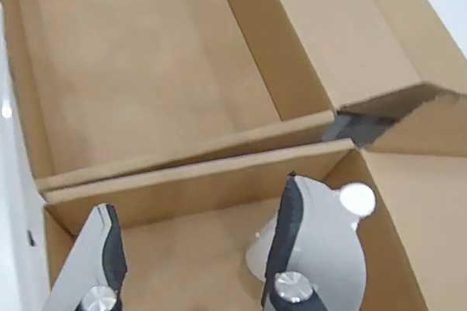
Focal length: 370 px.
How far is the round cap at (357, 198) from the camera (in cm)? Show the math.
True size ≈ 1.7 cm
Endpoints: (347, 183), (369, 215)
Size in pixels = √((369 - 347)² + (215 - 183)²) = 39 px
Depth = focal length · true size / size in pixels = 370 · 1.7 / 39 = 16.1 cm
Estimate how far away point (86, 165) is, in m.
0.299
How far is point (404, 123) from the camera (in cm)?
24.4
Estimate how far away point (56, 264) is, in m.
0.220
